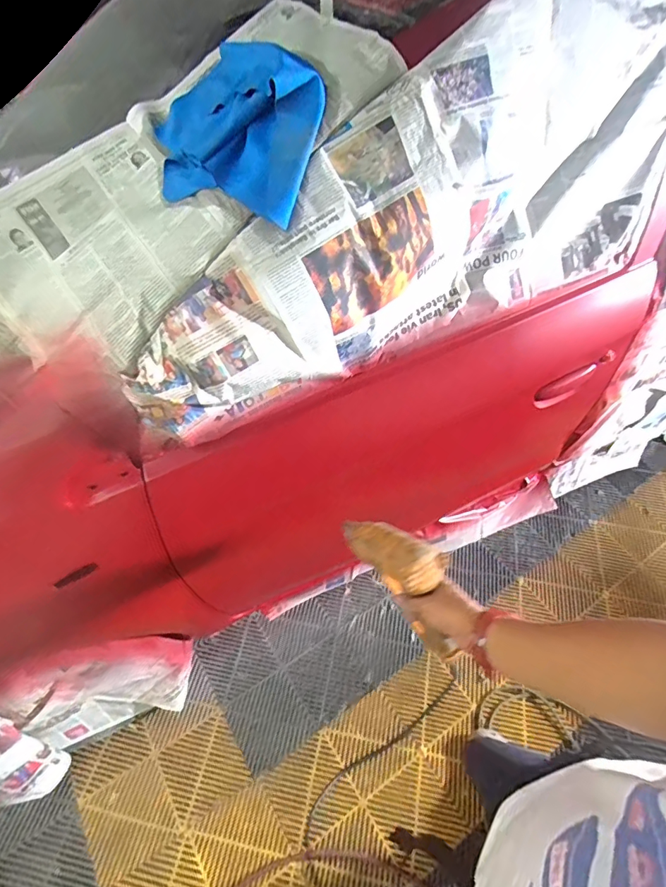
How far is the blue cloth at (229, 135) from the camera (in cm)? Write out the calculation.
Edge pixels: (228, 41), (176, 202)
Real size ≈ 23.2 cm
Size in the image = √((228 - 176)² + (202 - 41)²) = 169 px
Focal length ≈ 460 px
Depth = focal length × real size / size in the image = 460 × 23.2 / 169 = 63.1 cm
